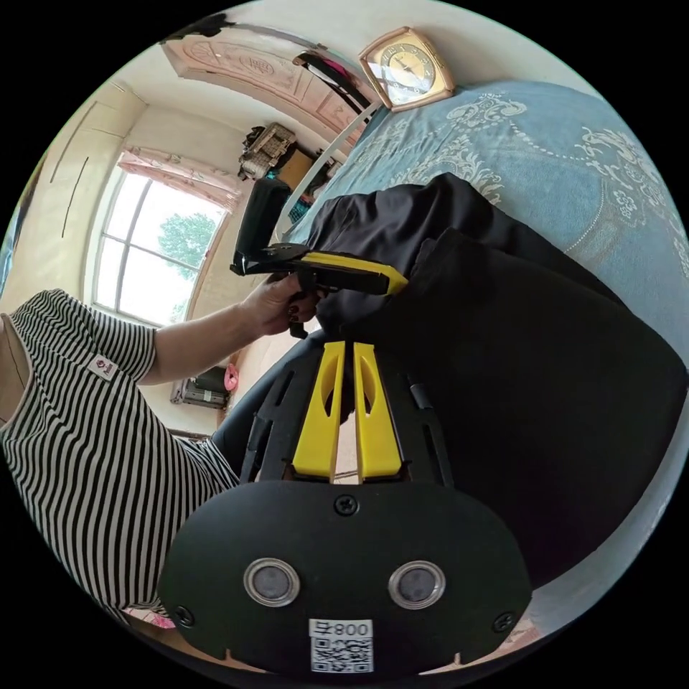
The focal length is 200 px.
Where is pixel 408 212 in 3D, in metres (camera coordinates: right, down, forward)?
(0.081, -0.180, 0.222)

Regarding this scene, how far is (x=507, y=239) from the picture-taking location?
0.136 metres

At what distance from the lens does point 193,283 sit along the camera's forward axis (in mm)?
2222

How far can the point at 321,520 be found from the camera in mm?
40

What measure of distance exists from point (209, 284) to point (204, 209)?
3.202 ft

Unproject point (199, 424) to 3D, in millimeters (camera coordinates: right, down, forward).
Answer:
(-2314, 1171, 2517)

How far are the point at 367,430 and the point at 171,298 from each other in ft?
11.094

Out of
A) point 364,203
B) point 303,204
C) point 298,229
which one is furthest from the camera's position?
point 303,204

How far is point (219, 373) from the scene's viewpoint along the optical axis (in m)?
2.808

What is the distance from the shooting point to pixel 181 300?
2.271 metres

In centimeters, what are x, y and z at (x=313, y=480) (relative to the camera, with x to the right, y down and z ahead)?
(-1.1, 4.3, 5.8)

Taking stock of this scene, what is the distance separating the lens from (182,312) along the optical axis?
2.358 metres

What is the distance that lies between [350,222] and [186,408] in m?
3.586

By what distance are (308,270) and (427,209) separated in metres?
0.173

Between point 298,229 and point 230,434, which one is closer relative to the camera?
point 230,434

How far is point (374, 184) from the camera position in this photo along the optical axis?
14.44 inches

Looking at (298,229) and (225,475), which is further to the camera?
(298,229)

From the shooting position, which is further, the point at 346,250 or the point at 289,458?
the point at 346,250

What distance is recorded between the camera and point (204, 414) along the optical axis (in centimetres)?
269.7

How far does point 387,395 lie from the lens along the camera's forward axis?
84 millimetres

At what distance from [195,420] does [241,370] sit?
1208 mm

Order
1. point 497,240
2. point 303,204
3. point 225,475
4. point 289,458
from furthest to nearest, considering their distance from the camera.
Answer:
point 303,204 → point 225,475 → point 497,240 → point 289,458

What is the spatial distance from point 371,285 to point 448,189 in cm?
17.2
